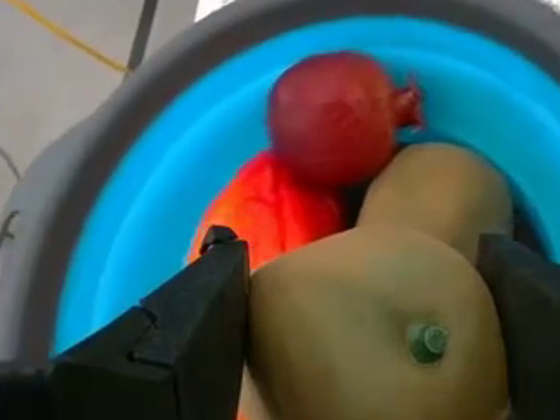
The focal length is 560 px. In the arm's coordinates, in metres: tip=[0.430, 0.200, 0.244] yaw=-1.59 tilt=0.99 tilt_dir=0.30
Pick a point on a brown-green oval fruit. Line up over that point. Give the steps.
Brown-green oval fruit: at (375, 386)
Spot straight below the gripper: (368, 254)
Error right in the picture ≈ 0.004 m
Error up in the picture ≈ -0.026 m
Picture right, in the arm's axes = (cos(yaw), sin(yaw)) = (cos(-1.59), sin(-1.59)) = (-0.019, -1.000)
Picture up, in the arm's axes = (-sin(yaw), cos(yaw)) = (1.000, -0.019)
Move = error right * picture right + error up * picture up = 0.004 * (-0.019, -1.000) + (-0.026) * (1.000, -0.019) = (-0.026, -0.004) m
New position = tip + move = (0.430, 0.200) + (-0.026, -0.004) = (0.404, 0.196) m
Distance to move = sqrt((-0.026)^2 + (-0.004)^2) = 0.026 m
Lined up already (within 0.02 m)? 0.026 >= 0.02, so no
